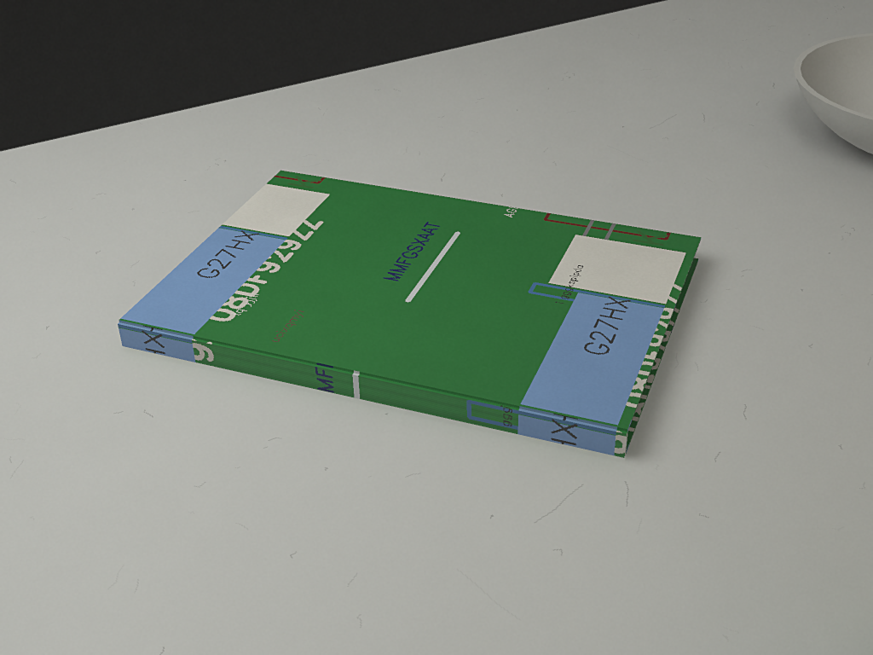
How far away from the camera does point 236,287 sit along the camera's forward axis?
410mm

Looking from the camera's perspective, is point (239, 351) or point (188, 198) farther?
point (188, 198)

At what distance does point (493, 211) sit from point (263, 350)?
0.12 m

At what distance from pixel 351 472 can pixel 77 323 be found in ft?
0.43

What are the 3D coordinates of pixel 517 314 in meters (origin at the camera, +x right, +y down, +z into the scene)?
(0.027, -0.005, 0.392)

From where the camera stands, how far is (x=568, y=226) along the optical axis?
442 millimetres

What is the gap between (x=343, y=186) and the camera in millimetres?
474

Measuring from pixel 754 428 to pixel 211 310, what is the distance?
185 millimetres

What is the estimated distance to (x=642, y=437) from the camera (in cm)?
35.3

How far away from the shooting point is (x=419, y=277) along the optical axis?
41.3cm

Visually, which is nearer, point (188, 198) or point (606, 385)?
point (606, 385)

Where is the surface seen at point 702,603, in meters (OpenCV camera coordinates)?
(0.069, 0.071, 0.297)

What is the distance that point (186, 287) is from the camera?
1.348 ft

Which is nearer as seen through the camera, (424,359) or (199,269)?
(424,359)

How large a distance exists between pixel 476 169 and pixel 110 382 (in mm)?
198

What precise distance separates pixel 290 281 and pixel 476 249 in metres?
0.07

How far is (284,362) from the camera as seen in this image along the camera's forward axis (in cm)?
37.5

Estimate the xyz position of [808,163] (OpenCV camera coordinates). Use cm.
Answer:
(16.3, -7.2, 50.5)

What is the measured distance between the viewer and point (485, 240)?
43.4cm

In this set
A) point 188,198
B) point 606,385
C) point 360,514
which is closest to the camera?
point 360,514

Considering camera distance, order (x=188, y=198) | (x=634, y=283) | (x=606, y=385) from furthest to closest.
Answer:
(x=188, y=198) > (x=634, y=283) > (x=606, y=385)

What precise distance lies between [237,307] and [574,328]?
4.58 inches

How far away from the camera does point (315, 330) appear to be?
0.39m
